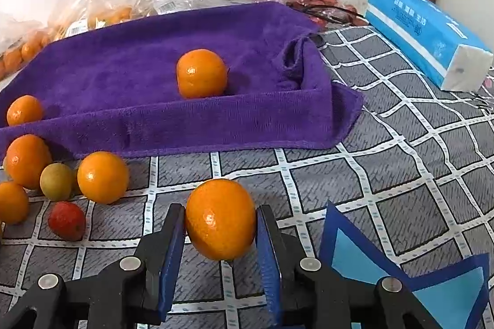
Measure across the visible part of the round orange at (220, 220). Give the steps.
Physical span ≈ 3.4 cm
Edge pixels: (219, 178), (222, 259)
Apparent span = √((222 - 219)² + (259 - 178)²) = 81 px
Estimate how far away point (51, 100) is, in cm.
26.3
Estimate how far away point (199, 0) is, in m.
0.329
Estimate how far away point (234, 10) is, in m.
0.306
